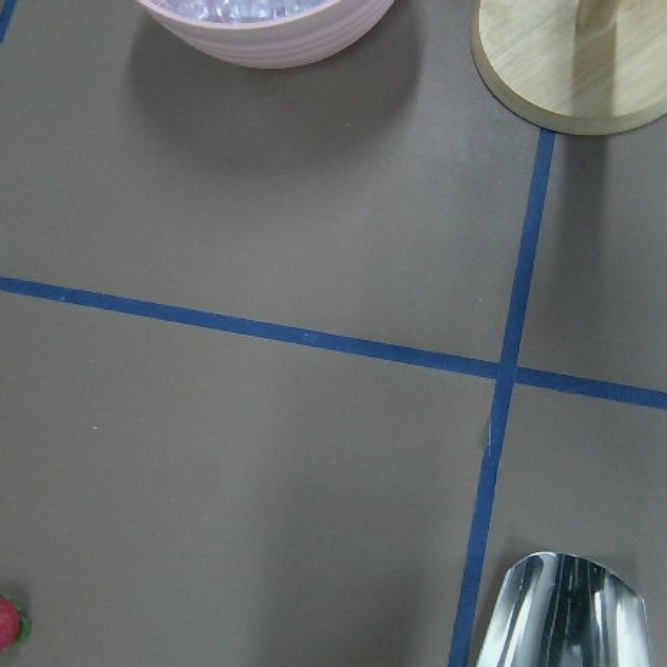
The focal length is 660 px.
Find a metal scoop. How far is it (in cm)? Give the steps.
Position in the image: (568, 623)
Opposite edges: (491, 620), (646, 620)
Size in pixels = 646 - 491 = 155 px
Actual size: about 8.1 cm
Distance = focal length * actual size / size in pixels = 660 * 8.1 / 155 = 34.5 cm
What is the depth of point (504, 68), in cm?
42.1
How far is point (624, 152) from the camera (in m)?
0.41
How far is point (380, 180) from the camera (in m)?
0.43
